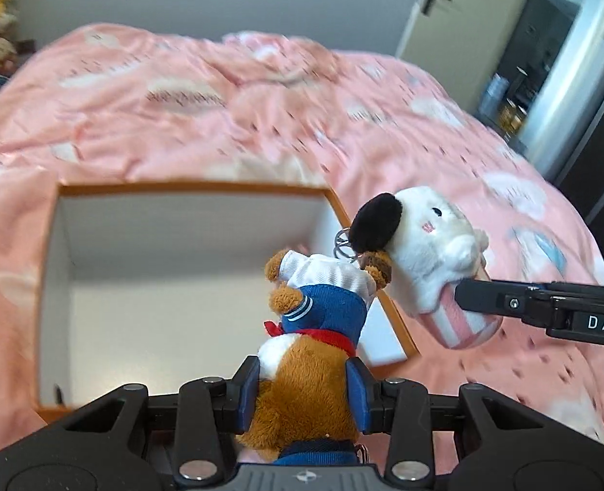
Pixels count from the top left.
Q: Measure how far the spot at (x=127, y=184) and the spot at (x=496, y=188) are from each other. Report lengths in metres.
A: approx. 0.673 metres
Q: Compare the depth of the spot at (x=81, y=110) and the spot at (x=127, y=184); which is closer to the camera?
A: the spot at (x=127, y=184)
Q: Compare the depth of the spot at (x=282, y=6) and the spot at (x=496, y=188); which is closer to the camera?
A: the spot at (x=496, y=188)
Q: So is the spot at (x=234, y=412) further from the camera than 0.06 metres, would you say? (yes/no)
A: yes
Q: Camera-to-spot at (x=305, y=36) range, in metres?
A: approx. 1.918 metres
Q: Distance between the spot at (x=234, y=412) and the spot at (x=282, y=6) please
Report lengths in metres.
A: approx. 2.201 metres
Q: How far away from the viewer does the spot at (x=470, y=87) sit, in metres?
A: approx. 2.305 metres
